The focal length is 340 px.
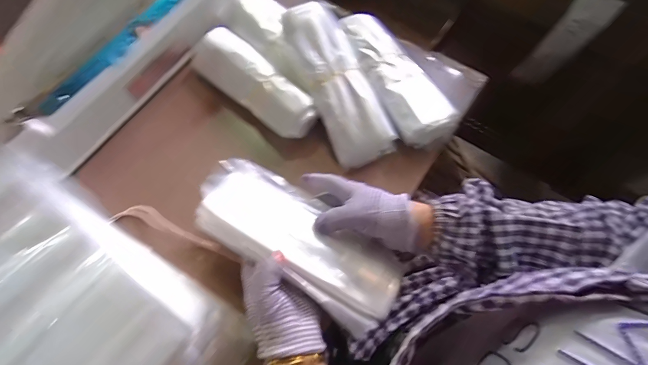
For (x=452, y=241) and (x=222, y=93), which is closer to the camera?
(x=452, y=241)

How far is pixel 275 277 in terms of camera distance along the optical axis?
324 mm

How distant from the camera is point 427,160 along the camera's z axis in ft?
1.608

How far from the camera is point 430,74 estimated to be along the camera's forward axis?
562 mm

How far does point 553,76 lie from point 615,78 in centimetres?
8.6

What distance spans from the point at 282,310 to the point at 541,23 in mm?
663

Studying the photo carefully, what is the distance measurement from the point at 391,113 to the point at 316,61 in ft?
0.410

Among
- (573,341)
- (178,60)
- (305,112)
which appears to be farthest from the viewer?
(178,60)

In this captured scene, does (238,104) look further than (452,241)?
Yes

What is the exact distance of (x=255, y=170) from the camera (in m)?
0.430

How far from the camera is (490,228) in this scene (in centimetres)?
33.6

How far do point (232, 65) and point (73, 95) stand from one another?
0.699 ft

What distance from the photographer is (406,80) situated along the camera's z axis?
0.499 meters

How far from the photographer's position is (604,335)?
18.6cm

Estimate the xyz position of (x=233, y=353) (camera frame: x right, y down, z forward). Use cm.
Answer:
(-10.4, 19.3, 38.0)

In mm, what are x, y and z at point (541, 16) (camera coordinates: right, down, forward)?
(373, -286, 627)

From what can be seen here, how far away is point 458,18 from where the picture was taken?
2.458 ft

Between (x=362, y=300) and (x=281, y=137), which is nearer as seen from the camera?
(x=362, y=300)

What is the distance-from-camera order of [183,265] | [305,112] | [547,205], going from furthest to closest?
1. [305,112]
2. [183,265]
3. [547,205]

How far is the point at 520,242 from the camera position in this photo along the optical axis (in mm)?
333

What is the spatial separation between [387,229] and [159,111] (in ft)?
1.323

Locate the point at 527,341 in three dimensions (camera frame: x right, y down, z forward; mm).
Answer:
(120, 95, 213)

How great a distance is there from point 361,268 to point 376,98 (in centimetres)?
23.9
